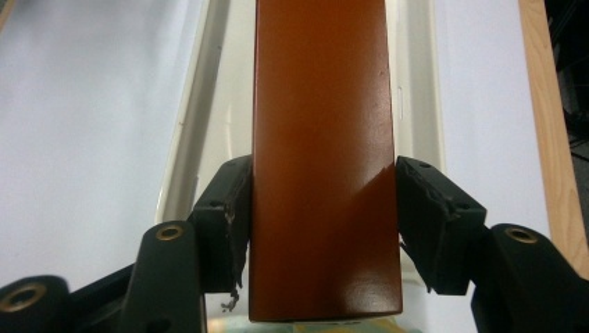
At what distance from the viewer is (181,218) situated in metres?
0.21

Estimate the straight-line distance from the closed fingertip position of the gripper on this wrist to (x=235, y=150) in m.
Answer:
0.14

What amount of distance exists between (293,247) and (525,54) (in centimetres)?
44.6

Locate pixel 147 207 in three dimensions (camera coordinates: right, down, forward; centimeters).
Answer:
(-10.3, 2.9, 21.2)

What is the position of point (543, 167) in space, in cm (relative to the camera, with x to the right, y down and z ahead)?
(28.8, 0.1, 34.6)

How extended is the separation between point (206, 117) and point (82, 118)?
0.09m

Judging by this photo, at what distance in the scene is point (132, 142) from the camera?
0.22 m

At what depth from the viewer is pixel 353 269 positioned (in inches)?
3.15

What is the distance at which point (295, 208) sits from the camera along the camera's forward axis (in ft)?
0.27

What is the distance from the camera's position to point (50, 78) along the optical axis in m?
0.22

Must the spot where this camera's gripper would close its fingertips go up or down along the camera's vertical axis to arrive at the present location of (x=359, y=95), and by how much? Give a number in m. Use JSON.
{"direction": "up", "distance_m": 0.027}

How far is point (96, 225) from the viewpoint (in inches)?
7.94

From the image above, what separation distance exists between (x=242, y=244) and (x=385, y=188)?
0.04m

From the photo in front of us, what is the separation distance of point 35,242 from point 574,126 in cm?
175.2

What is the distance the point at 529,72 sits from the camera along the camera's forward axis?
0.37 m

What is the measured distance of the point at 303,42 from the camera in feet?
0.29

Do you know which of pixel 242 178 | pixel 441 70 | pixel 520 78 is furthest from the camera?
pixel 520 78

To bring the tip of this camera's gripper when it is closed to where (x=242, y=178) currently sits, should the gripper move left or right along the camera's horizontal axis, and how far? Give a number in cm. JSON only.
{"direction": "left", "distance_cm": 2.2}

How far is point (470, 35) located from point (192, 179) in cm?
34.2

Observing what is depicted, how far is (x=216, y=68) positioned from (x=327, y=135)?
0.633 feet

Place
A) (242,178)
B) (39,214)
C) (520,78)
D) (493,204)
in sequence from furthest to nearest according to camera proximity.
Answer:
1. (520,78)
2. (493,204)
3. (39,214)
4. (242,178)

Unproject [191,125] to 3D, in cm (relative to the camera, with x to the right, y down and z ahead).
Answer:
(-7.2, -2.9, 21.2)

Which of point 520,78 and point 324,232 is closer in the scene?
point 324,232

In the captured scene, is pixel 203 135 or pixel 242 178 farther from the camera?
pixel 203 135

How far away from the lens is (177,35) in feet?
0.82

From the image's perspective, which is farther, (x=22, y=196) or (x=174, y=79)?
(x=174, y=79)

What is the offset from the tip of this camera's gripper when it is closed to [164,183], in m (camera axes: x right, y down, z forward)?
(-0.088, 0.004, 0.072)
